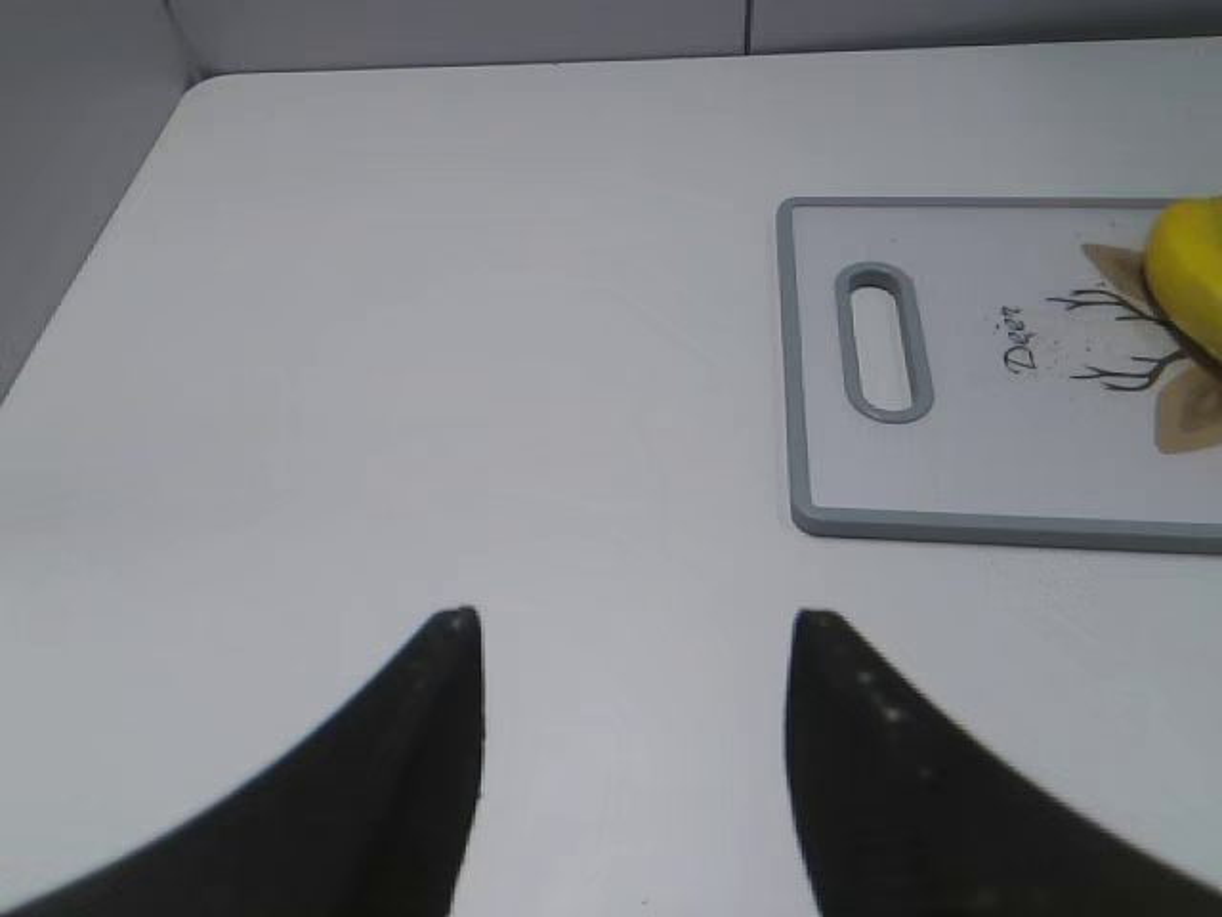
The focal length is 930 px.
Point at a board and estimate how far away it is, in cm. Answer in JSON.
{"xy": [1020, 440], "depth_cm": 41.7}
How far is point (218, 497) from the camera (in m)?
0.43
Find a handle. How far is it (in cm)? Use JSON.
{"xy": [881, 276], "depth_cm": 49.1}
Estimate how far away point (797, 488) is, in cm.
40.6
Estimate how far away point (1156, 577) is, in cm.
37.9
